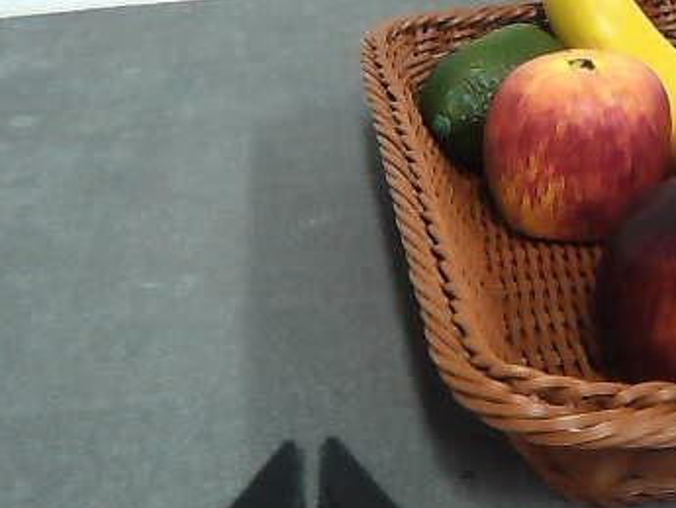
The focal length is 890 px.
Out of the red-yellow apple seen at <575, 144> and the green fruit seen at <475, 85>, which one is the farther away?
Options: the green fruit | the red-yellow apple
the green fruit
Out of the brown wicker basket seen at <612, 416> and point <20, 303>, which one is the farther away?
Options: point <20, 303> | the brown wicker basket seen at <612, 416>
point <20, 303>
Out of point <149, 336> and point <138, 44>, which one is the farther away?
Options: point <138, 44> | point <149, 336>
point <138, 44>
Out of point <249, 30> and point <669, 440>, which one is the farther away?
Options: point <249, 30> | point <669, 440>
point <249, 30>
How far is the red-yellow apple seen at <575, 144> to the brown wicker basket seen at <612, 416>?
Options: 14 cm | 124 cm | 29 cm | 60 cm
14 cm
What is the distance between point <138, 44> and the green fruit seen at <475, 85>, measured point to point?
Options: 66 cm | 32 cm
32 cm
